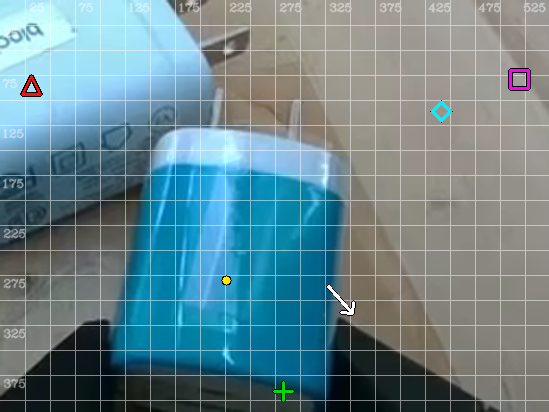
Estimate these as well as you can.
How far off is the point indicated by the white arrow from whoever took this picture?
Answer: 11.7 cm
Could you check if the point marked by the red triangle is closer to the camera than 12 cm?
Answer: yes
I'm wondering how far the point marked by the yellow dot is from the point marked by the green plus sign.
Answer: 1.5 cm
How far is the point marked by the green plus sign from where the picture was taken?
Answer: 8.6 cm
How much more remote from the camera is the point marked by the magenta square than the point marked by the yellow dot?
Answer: 6.5 cm
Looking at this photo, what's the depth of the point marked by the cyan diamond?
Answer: 14.3 cm
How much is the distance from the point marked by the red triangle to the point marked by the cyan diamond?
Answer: 8.2 cm
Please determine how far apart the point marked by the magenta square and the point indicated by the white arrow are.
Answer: 6.5 cm
